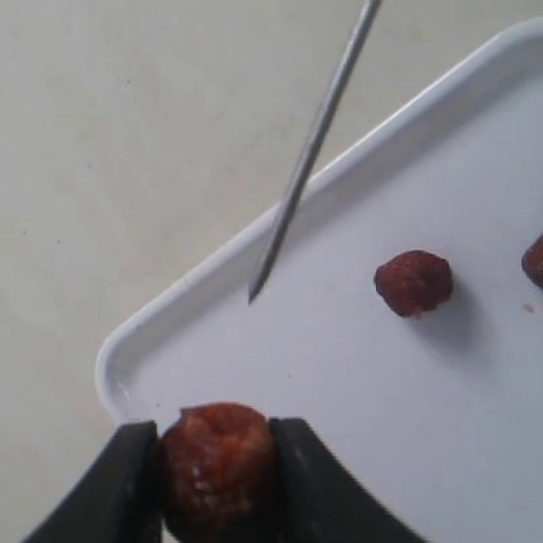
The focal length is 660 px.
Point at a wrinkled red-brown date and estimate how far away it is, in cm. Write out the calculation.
Location: (218, 452)
Endpoints: (160, 488), (277, 481)
Size in pixels = sqrt((277 - 160)^2 + (488 - 481)^2) = 117 px
True size: about 1.9 cm
Distance = focal length * true size / size in pixels = 660 * 1.9 / 117 = 10.7 cm
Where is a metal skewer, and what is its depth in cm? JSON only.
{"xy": [329, 107], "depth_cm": 27.4}
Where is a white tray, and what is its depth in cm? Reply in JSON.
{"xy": [481, 417], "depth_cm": 27.2}
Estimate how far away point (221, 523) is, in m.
0.100
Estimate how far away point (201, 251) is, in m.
0.308
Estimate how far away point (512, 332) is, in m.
0.262
